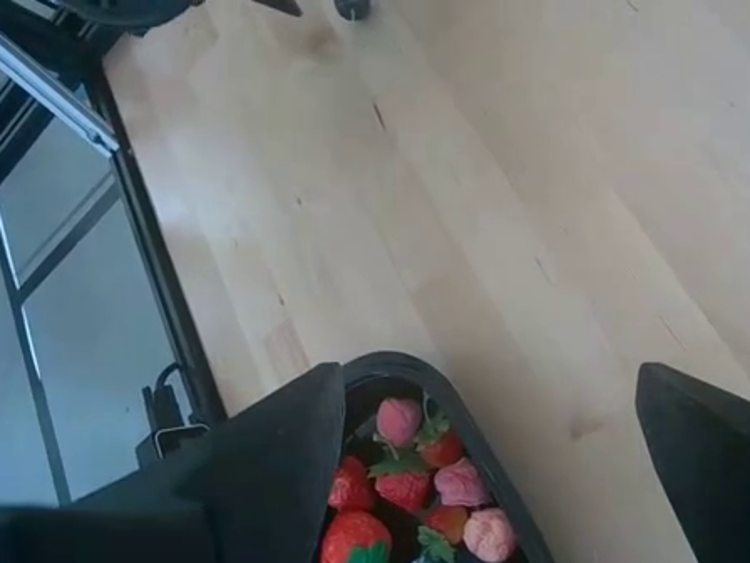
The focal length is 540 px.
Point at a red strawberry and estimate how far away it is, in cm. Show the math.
Location: (349, 495)
Endpoints: (351, 456), (351, 508)
Span in pixels = 508 - 456 = 52 px
Actual span: about 3.1 cm
Depth = focal length * actual span / span in pixels = 540 * 3.1 / 52 = 32.2 cm
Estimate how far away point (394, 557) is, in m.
0.33
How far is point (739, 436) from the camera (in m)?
0.07
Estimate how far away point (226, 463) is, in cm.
6.6
